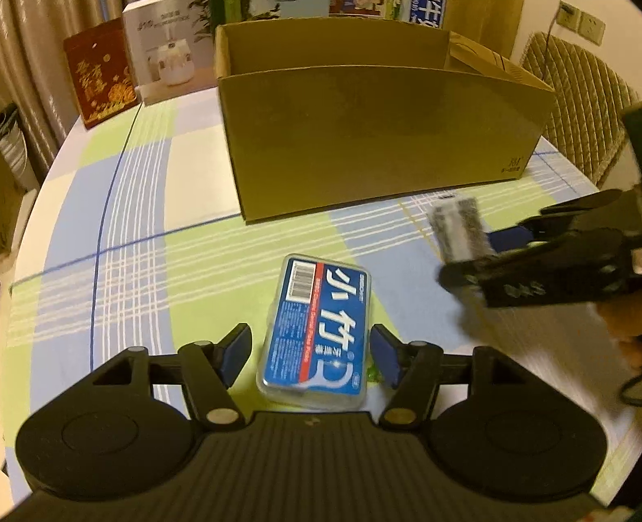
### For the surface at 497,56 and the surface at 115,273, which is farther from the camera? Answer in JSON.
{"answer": "surface at 497,56"}

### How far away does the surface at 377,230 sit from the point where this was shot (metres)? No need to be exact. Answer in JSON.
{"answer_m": 0.25}

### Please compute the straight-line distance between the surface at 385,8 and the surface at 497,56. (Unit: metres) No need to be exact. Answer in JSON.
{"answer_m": 0.30}

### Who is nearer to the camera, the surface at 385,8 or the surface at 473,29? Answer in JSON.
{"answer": "surface at 385,8"}

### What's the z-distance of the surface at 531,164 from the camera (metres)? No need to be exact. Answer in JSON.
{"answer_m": 0.34}

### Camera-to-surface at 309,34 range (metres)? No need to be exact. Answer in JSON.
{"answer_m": 0.29}

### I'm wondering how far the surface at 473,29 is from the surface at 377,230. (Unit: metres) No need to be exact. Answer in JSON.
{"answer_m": 0.82}

